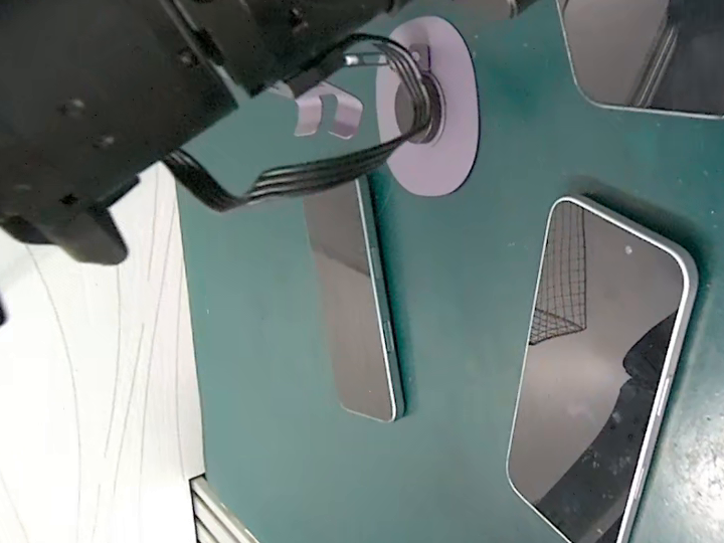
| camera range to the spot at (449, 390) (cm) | 37.5 |
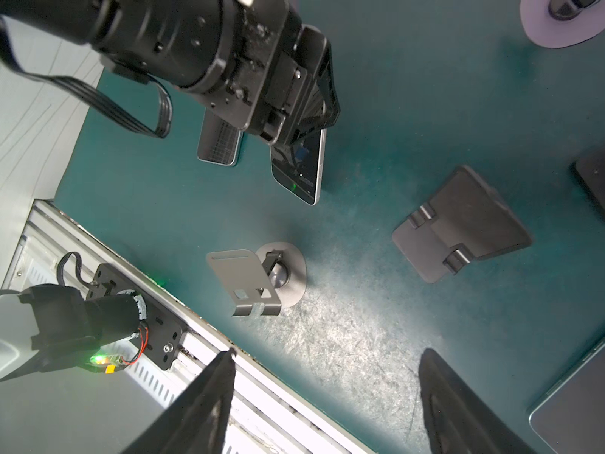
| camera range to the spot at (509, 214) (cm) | 15.7 |
